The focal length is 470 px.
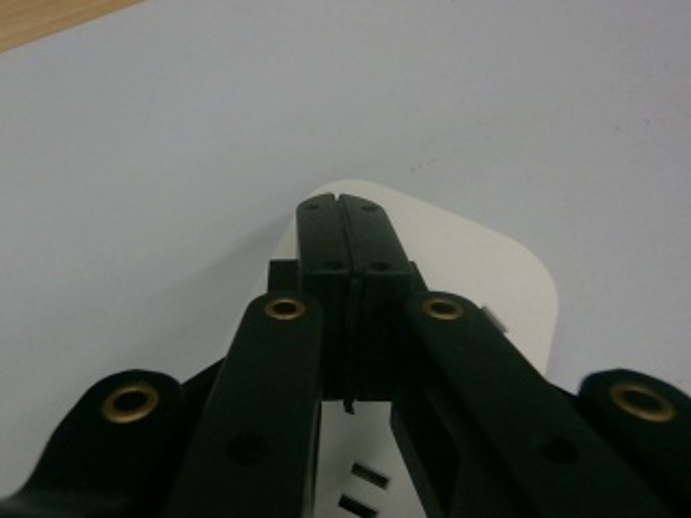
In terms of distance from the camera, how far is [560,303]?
155mm

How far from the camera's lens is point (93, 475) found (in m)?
0.048

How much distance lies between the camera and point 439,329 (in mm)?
74

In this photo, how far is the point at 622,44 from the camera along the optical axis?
0.719ft

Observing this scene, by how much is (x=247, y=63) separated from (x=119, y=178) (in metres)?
0.071

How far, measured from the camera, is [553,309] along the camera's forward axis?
117 millimetres

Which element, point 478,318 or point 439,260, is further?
point 439,260

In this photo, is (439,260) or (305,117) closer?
(439,260)

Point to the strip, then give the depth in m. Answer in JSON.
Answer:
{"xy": [495, 268], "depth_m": 0.121}

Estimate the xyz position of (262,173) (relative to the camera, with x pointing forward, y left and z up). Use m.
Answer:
(0.160, 0.029, 0.029)

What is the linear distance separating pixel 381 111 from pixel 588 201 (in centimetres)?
8.2

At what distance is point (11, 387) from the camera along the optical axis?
117 mm

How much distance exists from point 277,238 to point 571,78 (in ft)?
0.477

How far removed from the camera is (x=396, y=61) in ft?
0.643

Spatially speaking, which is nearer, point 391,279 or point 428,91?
point 391,279

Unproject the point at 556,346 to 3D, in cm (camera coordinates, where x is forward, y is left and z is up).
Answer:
(14.8, -6.3, -2.7)

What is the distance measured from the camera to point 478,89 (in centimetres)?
19.4

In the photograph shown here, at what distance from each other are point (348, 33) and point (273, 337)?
172 mm
